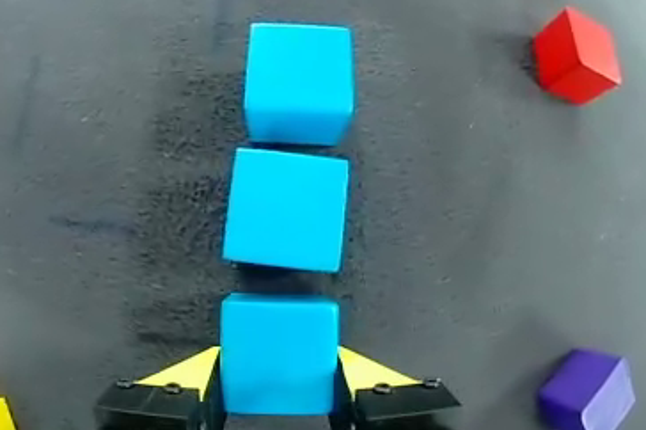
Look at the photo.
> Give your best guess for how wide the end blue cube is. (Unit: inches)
~1.2in
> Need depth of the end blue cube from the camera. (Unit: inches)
~3.5in
